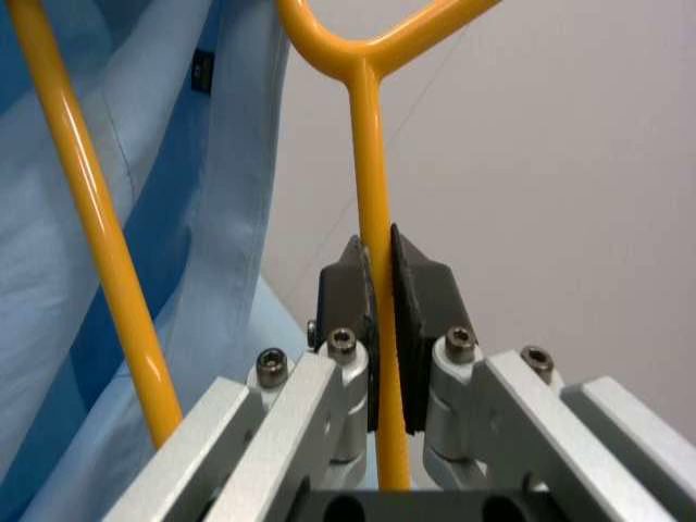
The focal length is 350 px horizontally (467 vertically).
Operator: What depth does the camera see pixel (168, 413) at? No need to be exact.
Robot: 12 centimetres.
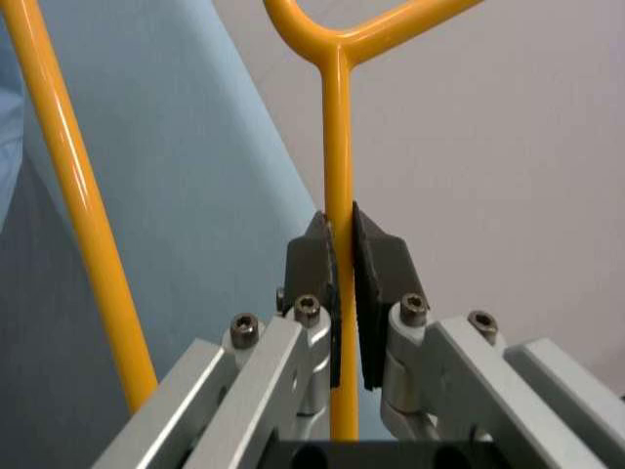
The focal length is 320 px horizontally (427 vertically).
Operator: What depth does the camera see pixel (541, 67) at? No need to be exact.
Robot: 55 centimetres.
